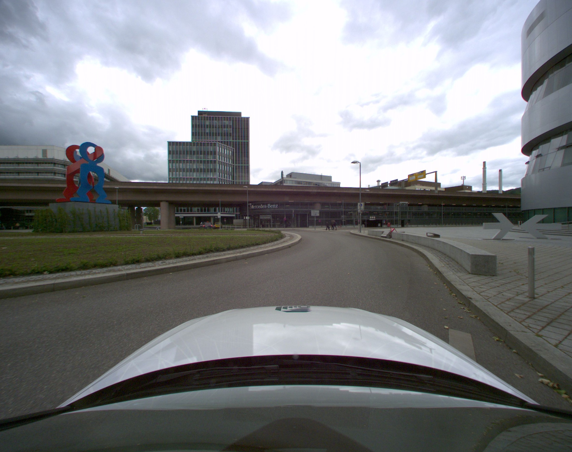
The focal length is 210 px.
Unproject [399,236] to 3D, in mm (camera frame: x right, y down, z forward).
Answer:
(7990, 811, 15552)

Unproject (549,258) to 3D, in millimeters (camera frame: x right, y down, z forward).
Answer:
(8873, 1143, 7328)

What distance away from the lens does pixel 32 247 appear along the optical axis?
8.30 metres

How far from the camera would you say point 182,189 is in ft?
185

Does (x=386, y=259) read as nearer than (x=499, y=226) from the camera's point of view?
Yes

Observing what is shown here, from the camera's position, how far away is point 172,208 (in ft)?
208

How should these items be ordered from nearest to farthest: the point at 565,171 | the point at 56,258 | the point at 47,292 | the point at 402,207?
the point at 47,292 < the point at 56,258 < the point at 565,171 < the point at 402,207

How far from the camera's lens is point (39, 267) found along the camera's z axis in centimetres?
595

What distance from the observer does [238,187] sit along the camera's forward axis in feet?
188

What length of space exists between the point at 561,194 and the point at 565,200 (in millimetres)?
1321

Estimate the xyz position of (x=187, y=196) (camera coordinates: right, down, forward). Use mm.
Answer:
(-28240, -7571, 59088)

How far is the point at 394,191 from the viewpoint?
66.9 m

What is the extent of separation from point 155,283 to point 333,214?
64.4 meters

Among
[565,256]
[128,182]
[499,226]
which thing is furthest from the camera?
[128,182]

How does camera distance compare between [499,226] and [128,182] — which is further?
[128,182]

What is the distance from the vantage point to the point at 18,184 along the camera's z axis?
49647mm

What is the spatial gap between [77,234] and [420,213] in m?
77.5

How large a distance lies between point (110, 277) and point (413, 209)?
75.8 m

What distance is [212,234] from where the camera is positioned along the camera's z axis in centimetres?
1824

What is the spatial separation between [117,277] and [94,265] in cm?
166

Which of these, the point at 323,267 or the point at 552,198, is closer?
the point at 323,267

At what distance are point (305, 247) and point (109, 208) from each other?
17.7 metres

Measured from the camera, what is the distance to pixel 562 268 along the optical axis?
19.7 ft
